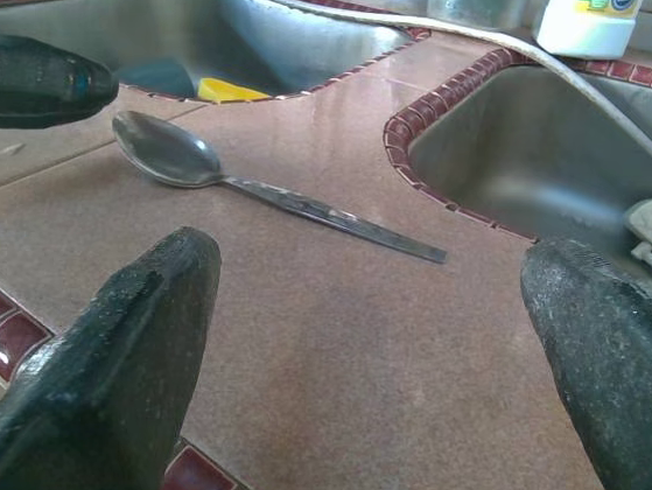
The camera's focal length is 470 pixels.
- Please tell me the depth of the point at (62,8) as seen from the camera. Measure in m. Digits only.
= 0.544
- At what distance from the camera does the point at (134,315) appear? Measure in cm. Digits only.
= 6.7
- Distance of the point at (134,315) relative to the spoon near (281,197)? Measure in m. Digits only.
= 0.150
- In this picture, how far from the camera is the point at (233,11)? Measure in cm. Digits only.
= 62.7
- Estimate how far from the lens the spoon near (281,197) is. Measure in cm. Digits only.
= 21.4
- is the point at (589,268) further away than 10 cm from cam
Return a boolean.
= False
